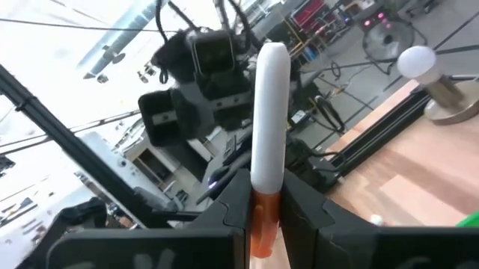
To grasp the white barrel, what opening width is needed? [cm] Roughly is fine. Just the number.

1

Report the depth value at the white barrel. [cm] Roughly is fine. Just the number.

8

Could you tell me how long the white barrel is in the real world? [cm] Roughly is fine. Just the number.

5

